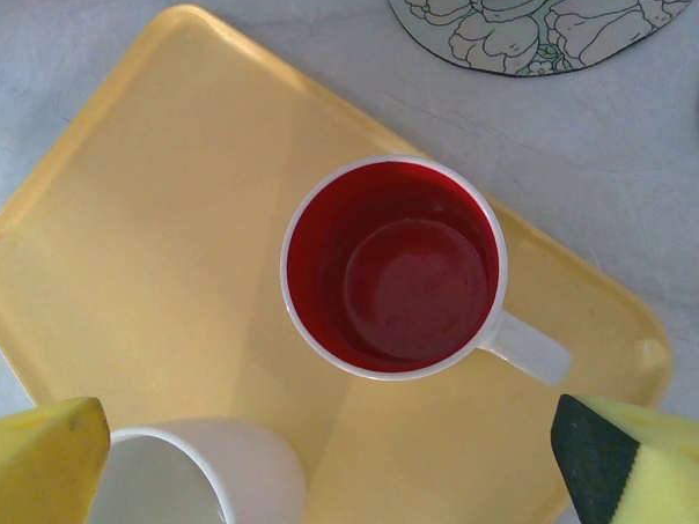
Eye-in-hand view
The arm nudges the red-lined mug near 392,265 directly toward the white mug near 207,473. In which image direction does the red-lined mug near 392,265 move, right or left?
left
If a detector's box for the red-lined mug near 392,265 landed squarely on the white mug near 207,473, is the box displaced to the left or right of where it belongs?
left
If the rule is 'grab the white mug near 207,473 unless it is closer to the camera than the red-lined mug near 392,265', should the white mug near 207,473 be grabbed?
no
